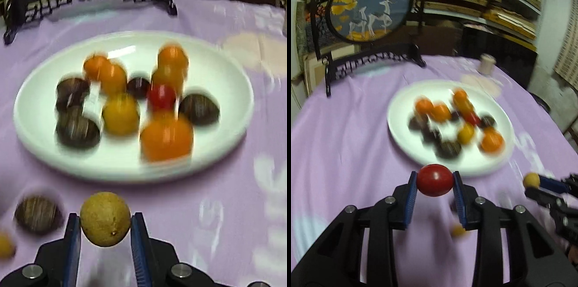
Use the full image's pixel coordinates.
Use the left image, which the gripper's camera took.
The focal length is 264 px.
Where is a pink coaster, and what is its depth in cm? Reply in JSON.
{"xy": [265, 56], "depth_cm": 33.4}
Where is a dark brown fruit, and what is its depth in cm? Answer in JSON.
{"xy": [37, 214], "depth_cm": 18.9}
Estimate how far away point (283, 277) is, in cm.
14.0
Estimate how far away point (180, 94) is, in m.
0.271
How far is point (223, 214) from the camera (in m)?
0.187
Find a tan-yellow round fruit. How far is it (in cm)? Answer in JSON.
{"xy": [105, 218], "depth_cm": 11.4}
